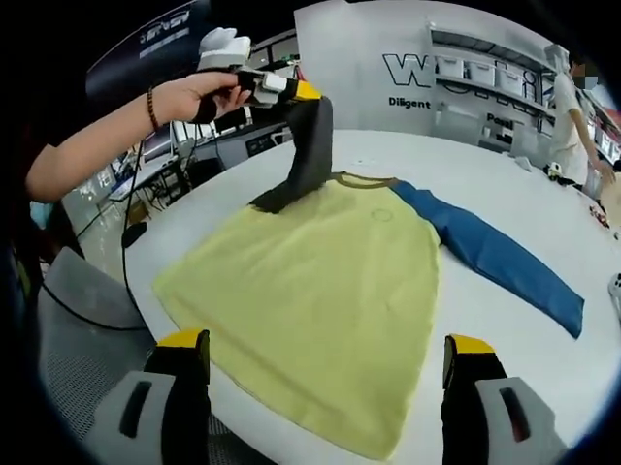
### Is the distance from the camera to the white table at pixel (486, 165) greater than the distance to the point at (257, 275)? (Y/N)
Y.

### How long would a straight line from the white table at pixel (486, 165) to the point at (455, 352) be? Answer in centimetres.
73.7 centimetres.

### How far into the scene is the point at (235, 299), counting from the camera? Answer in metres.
0.212 metres.

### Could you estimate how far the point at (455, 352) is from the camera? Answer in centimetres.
6.9 centimetres.

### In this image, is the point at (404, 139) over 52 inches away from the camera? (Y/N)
N.

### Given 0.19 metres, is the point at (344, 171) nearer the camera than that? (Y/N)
N.

